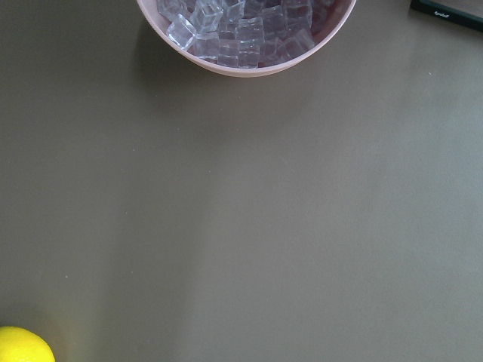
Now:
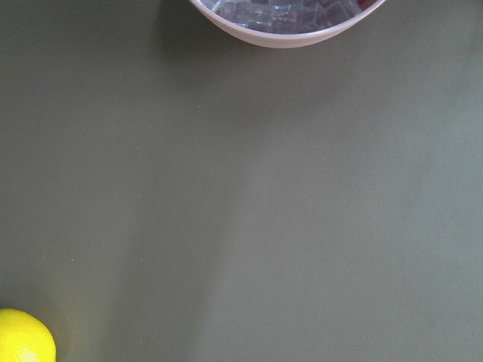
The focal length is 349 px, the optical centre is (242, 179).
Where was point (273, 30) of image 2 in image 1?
[240, 62]
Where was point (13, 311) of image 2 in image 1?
[13, 328]
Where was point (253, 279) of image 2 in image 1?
[235, 282]
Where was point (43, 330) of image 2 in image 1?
[42, 344]
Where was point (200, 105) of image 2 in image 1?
[178, 128]
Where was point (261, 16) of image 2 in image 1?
[229, 50]
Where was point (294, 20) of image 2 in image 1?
[258, 53]
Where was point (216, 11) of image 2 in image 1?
[189, 47]
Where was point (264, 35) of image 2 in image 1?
[231, 70]
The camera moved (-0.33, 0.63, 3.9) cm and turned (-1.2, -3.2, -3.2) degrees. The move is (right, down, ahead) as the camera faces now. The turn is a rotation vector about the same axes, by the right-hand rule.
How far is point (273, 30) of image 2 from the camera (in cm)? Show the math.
Same point in image 1: (240, 62)
Lens distortion: small
Corrected for the turn = (240, 62) rotated by (1.2, 3.2, 3.2) degrees = (266, 54)
Disparity in y = 54 - 30 = 24 px
Pixels from centre = 54 - 179 = -125 px
Depth = (focal length * move down - pixels from centre * move ahead) / disparity = (349 * 0.63 - (-125) * 3.9) / 24 = (219.87 - (-487.5)) / 24 = 707.37 / 24 = 29.5 cm
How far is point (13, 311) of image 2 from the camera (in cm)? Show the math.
Same point in image 1: (13, 328)
Lens distortion: small
Corrected for the turn = (13, 328) rotated by (1.2, 3.2, 3.2) degrees = (34, 303)
Disparity in x = 34 - 13 = 21 px
Pixels from centre = 34 - 242 = -208 px
Depth = (focal length * move right - pixels from centre * move ahead) / disparity = (349 * (-0.33) - (-208) * 3.9) / 21 = (-115.17 - (-811.2)) / 21 = 696.03 / 21 = 33.1 cm
